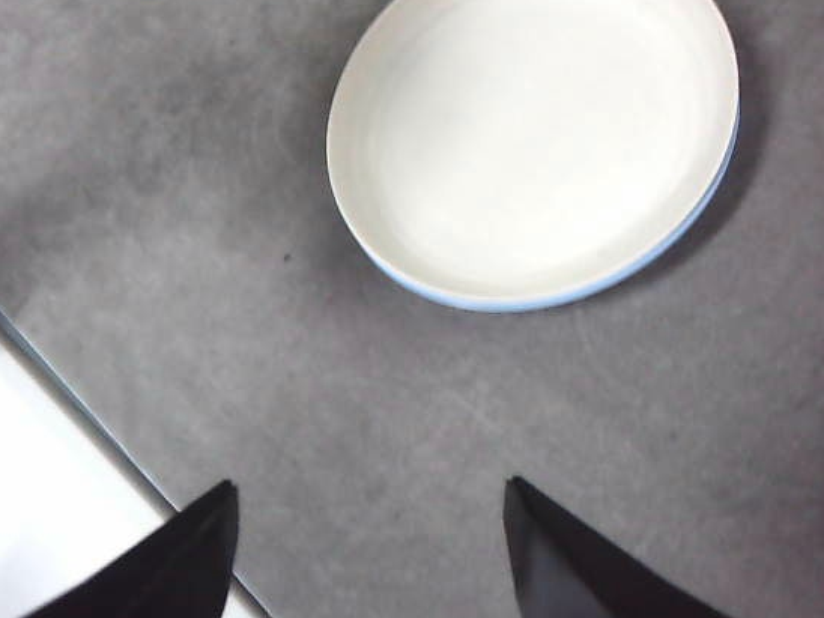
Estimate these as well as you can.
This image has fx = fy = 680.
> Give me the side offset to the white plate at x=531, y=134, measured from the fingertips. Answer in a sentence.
The sideways correction needed to align the end effector with the white plate at x=531, y=134 is 8.6 cm right.
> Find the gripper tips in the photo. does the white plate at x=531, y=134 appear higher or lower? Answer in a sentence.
The white plate at x=531, y=134 is higher in the photo.
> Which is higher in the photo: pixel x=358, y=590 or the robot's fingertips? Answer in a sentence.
In the photo, the robot's fingertips appear higher than pixel x=358, y=590.
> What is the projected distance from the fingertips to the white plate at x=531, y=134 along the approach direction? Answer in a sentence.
For the fingertips to be even with the white plate at x=531, y=134, the arm must advance 27.0 cm.
